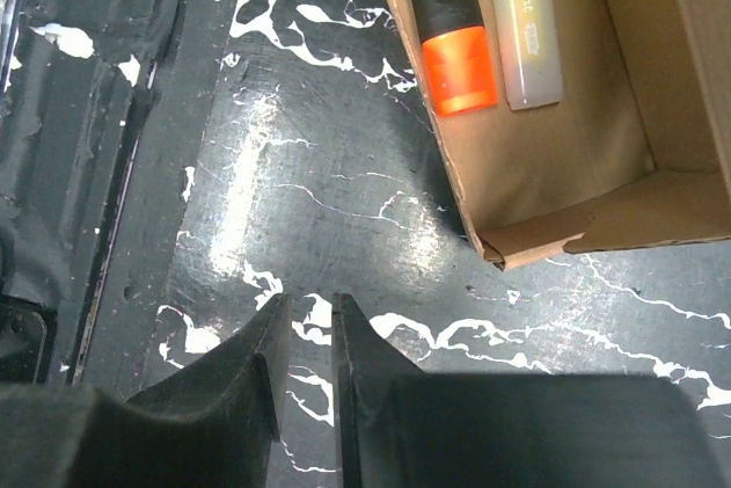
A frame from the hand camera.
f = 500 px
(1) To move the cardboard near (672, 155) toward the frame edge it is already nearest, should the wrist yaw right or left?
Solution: left
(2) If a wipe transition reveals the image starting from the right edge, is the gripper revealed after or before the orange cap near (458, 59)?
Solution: after
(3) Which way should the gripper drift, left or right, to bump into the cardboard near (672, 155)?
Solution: right
